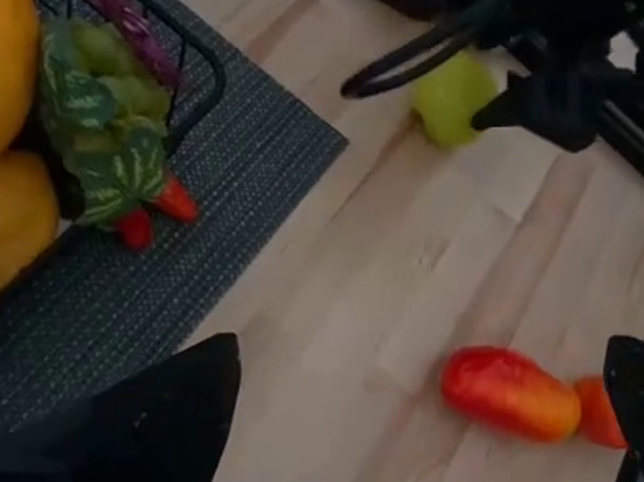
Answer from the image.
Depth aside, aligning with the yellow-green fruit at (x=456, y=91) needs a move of 49 millimetres right and 44 millimetres up.
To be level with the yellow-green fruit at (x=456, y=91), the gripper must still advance 361 millimetres.
